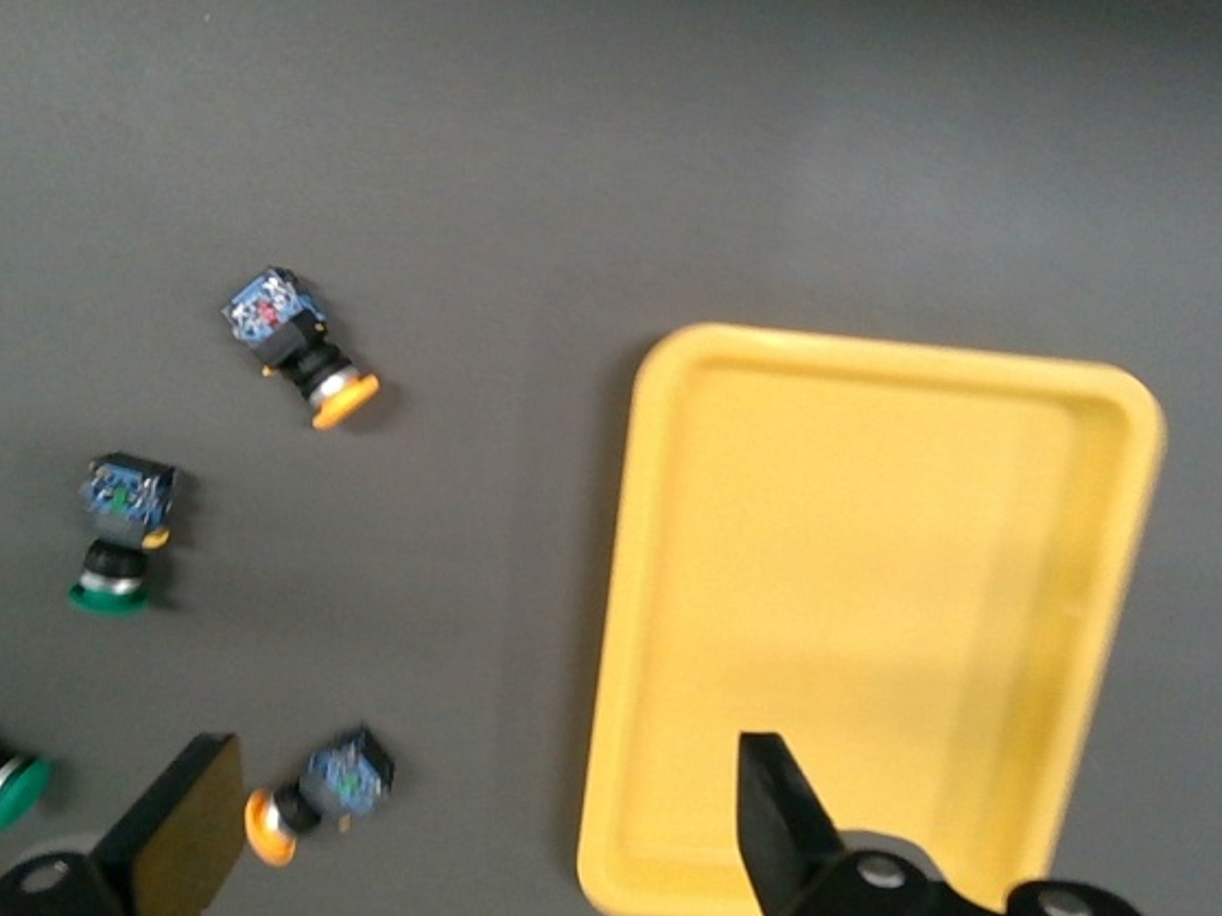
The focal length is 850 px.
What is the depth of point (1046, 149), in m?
0.419
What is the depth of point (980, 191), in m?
0.423
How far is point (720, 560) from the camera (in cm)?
45.8
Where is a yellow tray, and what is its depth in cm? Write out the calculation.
Pixel: (873, 615)
Edges: (604, 613), (1103, 672)
Size in pixels = √((1103 - 604)² + (672 - 613)²) = 502 px
Physical size ≈ 27.2 cm
Depth = focal length × physical size / size in pixels = 850 × 27.2 / 502 = 46.1 cm
